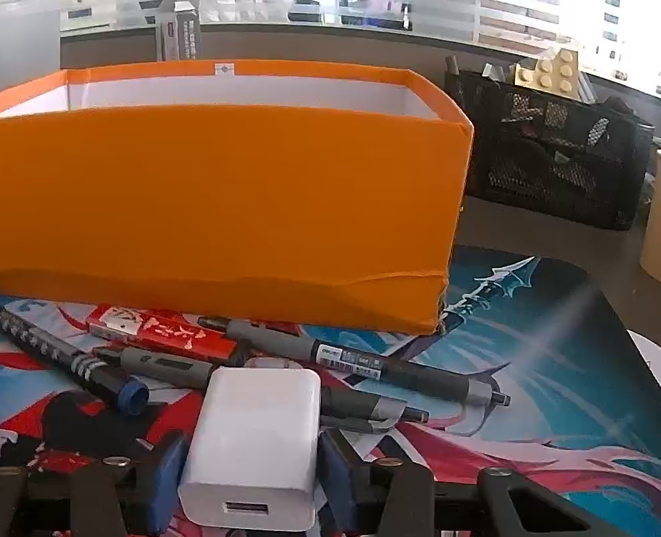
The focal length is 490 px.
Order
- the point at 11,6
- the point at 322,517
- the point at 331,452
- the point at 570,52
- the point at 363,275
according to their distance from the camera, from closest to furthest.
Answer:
1. the point at 331,452
2. the point at 322,517
3. the point at 363,275
4. the point at 11,6
5. the point at 570,52

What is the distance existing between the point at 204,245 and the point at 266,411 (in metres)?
0.10

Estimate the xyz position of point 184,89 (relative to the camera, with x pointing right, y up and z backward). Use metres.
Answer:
(-0.111, 0.144, -0.364)

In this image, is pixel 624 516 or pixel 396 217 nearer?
pixel 624 516

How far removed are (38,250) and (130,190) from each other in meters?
0.07

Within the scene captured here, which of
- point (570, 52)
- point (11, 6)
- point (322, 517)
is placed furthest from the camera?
point (570, 52)

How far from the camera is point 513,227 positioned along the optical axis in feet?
1.26

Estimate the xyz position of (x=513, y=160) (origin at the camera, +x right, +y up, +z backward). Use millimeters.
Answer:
(166, 98, -418)

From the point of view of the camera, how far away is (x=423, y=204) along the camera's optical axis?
205 mm

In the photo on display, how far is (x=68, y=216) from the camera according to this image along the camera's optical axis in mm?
208

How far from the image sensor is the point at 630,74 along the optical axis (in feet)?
1.45

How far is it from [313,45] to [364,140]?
14.02 inches

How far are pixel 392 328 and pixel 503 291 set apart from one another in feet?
0.29

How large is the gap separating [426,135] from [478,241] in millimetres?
174

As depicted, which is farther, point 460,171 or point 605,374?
point 605,374

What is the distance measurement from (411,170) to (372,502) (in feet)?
0.46

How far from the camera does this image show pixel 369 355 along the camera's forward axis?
210 millimetres

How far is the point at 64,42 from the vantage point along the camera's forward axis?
528 millimetres

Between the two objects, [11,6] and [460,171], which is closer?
[460,171]

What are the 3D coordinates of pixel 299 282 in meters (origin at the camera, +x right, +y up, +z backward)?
(-0.014, -0.006, -0.223)

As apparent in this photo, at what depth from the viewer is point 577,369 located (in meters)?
0.23

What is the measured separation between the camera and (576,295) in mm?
291

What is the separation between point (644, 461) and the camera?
0.17 metres
